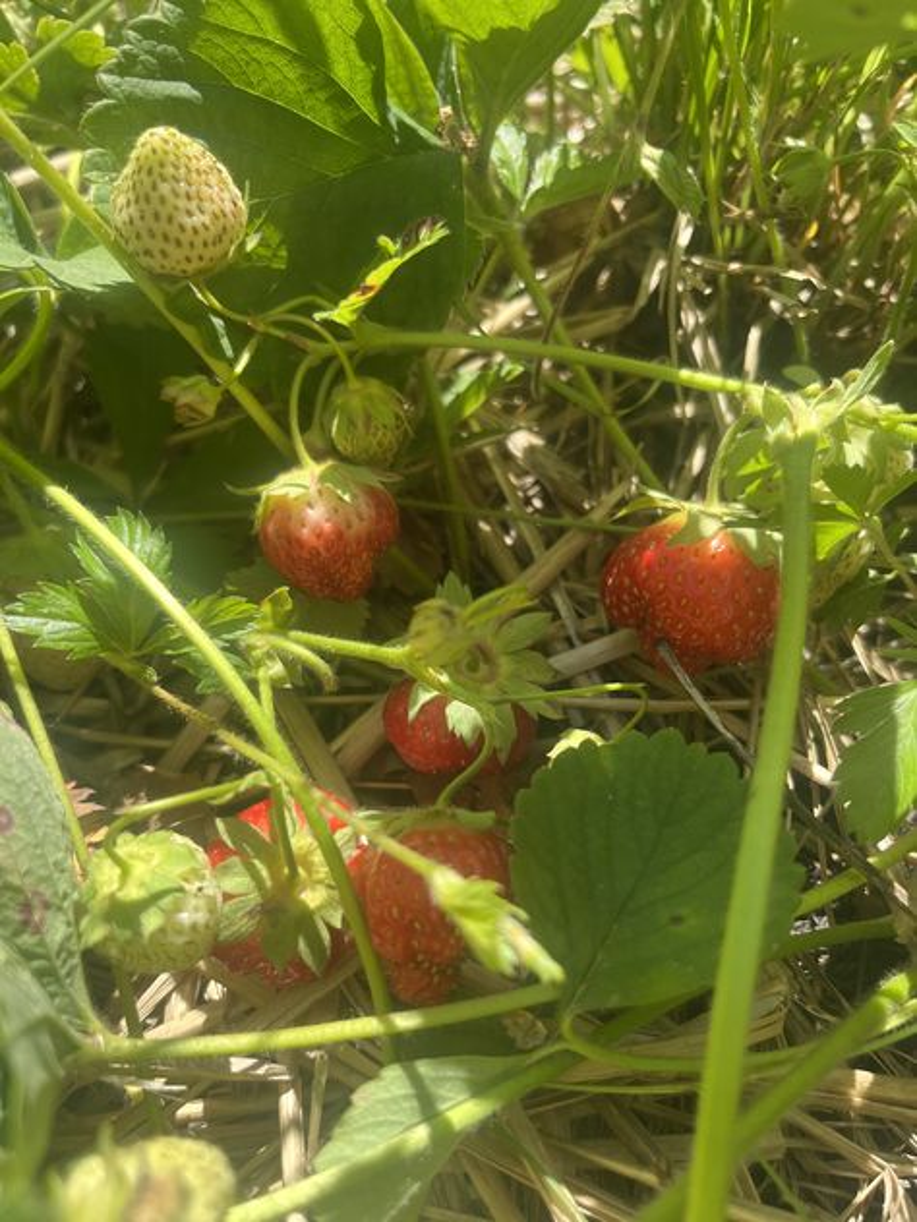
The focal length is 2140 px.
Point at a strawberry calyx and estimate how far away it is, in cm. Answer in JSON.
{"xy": [279, 892], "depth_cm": 36.0}
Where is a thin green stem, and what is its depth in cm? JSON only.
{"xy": [755, 855], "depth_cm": 30.0}
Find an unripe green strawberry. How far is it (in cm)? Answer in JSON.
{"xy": [177, 205], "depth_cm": 36.9}
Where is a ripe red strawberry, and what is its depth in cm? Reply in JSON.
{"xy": [283, 898], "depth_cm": 35.9}
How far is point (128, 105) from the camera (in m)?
0.395
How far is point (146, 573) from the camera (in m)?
0.368
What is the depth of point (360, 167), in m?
0.407
